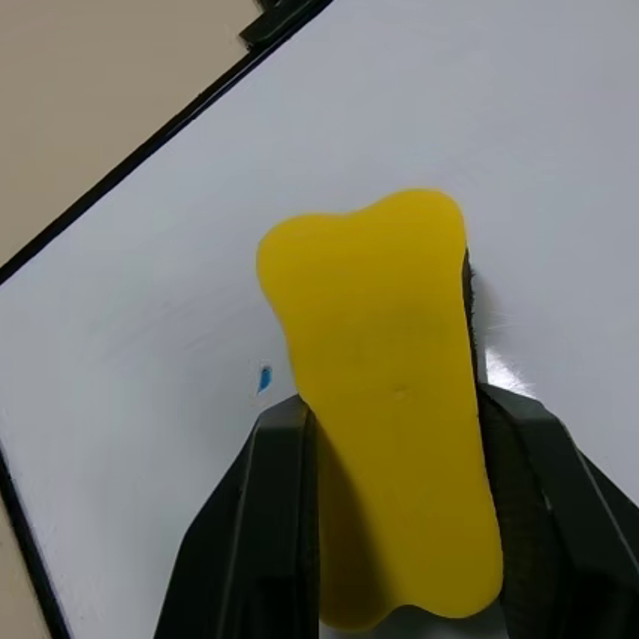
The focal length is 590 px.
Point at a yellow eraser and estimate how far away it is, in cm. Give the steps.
Pixel: (362, 285)
Edge pixels: (356, 211), (403, 604)
Size in the image = sqrt((403 - 356)**2 + (604 - 211)**2) = 396 px
Physical size ~ 6.0 cm
Depth = focal length * physical size / size in the image = 590 * 6.0 / 396 = 8.9 cm
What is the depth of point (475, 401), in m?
0.085
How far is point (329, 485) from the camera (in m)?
0.089
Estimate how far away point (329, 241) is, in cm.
9.5
